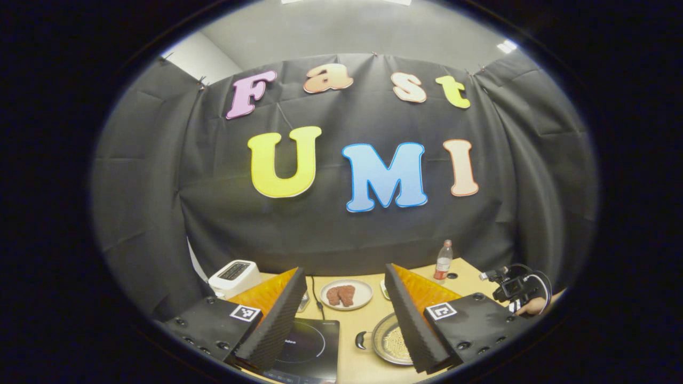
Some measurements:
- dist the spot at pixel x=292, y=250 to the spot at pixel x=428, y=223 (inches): 28
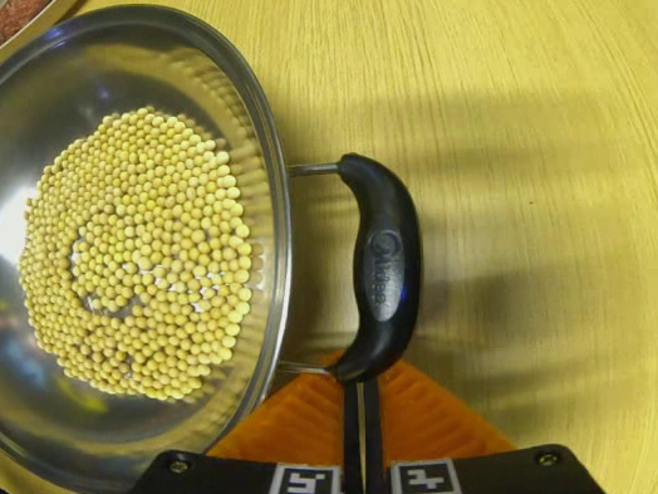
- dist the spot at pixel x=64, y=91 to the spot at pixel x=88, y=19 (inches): 2
